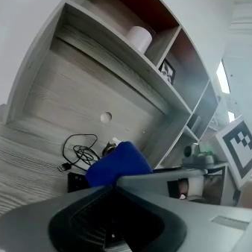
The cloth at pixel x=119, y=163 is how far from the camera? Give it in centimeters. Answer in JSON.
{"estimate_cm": 15.2}
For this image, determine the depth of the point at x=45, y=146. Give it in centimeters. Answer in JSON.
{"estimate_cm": 23.4}
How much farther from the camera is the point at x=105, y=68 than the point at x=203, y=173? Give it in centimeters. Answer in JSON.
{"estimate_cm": 28.4}
